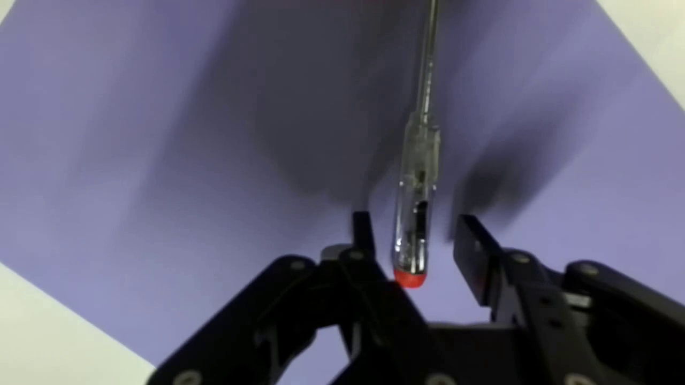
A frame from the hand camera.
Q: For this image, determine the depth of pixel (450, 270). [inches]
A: 7.5 inches
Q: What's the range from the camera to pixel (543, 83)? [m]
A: 0.164 meters
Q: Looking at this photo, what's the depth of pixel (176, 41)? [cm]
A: 15.8 centimeters
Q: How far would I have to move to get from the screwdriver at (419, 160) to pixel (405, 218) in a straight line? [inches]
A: 1.0 inches
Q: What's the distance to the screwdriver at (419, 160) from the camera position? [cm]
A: 16.7 centimeters
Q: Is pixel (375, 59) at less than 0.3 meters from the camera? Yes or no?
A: Yes
